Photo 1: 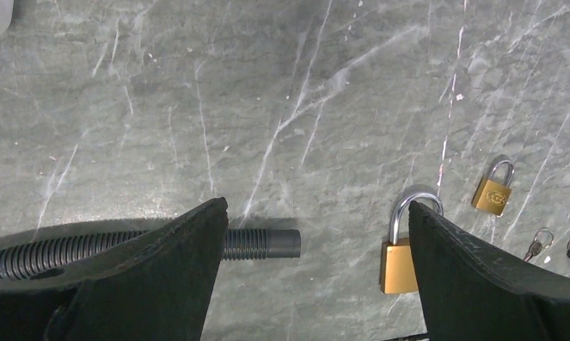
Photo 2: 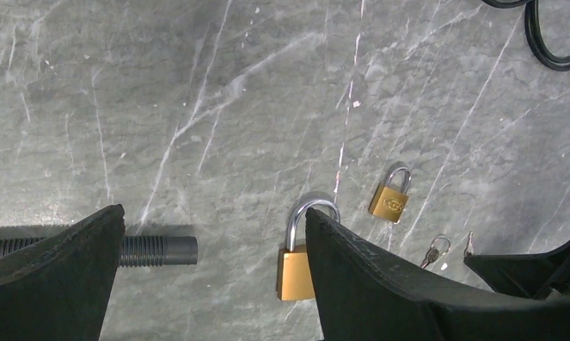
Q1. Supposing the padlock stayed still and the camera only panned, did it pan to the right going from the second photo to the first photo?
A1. No

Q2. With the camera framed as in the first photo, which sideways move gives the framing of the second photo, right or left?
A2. Right

